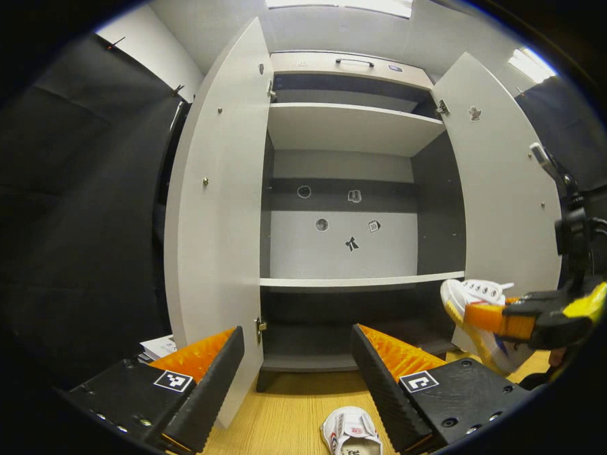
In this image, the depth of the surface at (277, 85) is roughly 51 cm.
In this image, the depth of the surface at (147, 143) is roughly 70 cm.
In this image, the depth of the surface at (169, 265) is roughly 14 cm.
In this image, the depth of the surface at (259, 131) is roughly 37 cm.
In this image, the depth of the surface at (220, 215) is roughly 22 cm.
